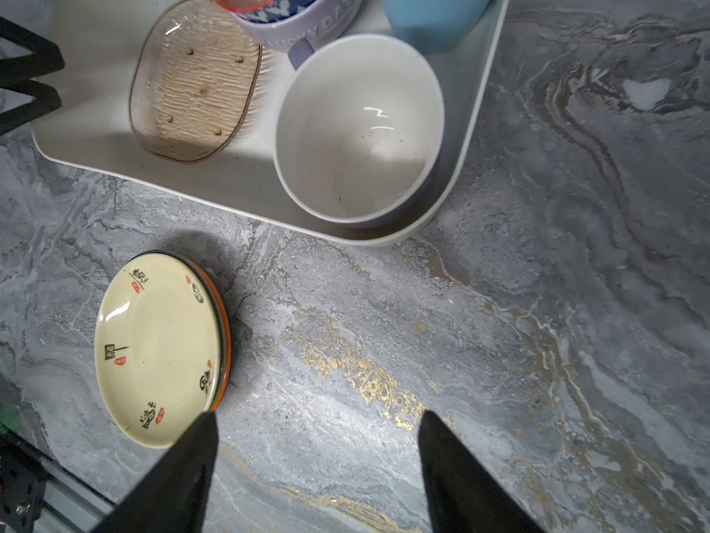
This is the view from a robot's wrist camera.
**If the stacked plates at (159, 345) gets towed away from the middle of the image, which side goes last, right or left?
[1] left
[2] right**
2

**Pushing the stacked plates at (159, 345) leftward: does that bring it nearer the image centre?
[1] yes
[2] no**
2

